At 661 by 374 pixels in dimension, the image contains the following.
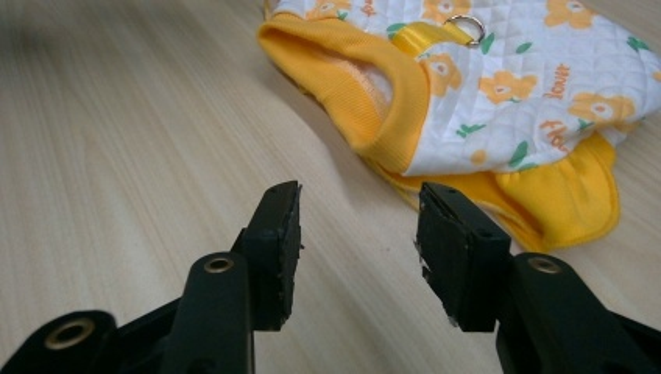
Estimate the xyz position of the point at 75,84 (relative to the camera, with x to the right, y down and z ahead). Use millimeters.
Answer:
(-159, -64, 210)

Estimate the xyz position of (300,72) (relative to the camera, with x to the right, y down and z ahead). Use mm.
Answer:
(-17, -65, 191)

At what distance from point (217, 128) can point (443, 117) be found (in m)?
0.12

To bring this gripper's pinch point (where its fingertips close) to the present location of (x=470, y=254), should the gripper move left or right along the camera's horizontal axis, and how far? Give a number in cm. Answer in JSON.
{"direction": "right", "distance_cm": 2.0}

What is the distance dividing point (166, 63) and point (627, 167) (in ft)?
0.92

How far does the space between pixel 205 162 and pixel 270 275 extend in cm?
12.5

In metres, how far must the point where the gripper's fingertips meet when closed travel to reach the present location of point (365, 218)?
0.06

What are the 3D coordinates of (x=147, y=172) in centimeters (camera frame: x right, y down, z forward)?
(-9.7, -0.8, 17.9)

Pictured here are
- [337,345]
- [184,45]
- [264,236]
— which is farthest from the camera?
[184,45]

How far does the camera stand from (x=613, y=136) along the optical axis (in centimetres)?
17.4

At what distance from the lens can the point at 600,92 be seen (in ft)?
0.53

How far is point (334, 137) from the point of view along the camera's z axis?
0.19 meters

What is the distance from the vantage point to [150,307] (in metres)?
0.14

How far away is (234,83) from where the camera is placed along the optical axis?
8.32 inches

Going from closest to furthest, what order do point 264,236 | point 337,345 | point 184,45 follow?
point 264,236 → point 337,345 → point 184,45

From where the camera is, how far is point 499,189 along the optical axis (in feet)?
0.50

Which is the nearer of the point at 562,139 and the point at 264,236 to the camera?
the point at 264,236

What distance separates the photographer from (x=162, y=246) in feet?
0.52

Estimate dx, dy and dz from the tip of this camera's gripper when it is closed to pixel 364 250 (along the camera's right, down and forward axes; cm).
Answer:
(0.7, 2.3, 4.6)

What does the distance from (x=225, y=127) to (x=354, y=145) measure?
0.08 meters

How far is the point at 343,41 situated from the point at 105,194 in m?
0.15

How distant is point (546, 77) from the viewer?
0.18m

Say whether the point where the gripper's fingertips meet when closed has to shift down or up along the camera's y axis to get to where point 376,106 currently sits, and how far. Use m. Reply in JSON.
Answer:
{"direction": "up", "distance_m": 0.047}

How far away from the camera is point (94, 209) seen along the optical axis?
0.551 feet

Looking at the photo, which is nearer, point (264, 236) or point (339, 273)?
point (264, 236)

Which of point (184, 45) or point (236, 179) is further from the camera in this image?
point (184, 45)

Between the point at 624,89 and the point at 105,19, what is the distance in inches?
12.75
